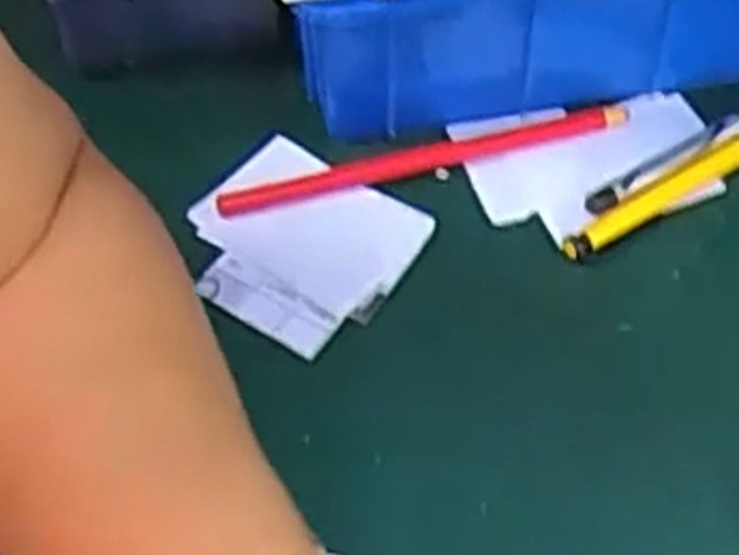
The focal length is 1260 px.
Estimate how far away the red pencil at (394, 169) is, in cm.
49.7
